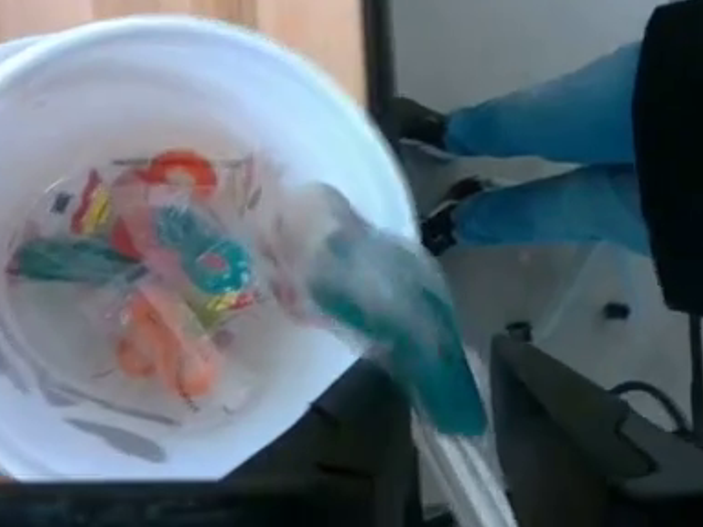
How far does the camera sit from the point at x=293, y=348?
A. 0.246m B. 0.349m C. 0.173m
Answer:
A
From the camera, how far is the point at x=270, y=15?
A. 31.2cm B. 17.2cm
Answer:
A
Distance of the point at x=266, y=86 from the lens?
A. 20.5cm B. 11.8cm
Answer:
A
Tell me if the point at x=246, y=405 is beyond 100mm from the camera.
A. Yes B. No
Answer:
A
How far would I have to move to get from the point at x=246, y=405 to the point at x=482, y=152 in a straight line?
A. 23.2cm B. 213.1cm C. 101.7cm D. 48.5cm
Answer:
C
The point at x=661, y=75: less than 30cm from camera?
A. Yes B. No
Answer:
B
